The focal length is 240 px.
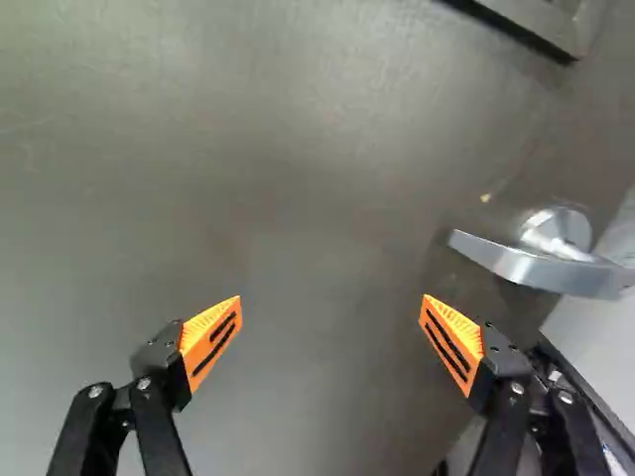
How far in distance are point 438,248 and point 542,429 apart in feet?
0.480

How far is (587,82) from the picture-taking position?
0.607ft

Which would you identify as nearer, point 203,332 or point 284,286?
point 203,332

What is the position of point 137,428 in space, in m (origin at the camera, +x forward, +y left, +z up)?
(0.086, 0.070, -0.068)

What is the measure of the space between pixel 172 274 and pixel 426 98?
0.249m

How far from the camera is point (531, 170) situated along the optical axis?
207 millimetres

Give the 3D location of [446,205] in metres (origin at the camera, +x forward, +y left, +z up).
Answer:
(0.208, -0.107, 0.037)

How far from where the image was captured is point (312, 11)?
0.496ft

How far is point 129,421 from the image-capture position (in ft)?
0.332

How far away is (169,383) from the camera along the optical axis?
4.23 inches

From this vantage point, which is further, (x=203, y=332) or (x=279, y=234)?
(x=279, y=234)

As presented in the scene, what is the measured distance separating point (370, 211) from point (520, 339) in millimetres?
264

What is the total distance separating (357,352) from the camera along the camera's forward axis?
0.263 m

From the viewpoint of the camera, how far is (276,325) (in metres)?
0.235

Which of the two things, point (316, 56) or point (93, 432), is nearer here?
point (93, 432)

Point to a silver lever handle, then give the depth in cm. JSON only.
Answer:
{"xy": [535, 265], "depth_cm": 16.6}

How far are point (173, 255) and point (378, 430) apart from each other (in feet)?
1.144

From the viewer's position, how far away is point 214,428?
28.1 centimetres
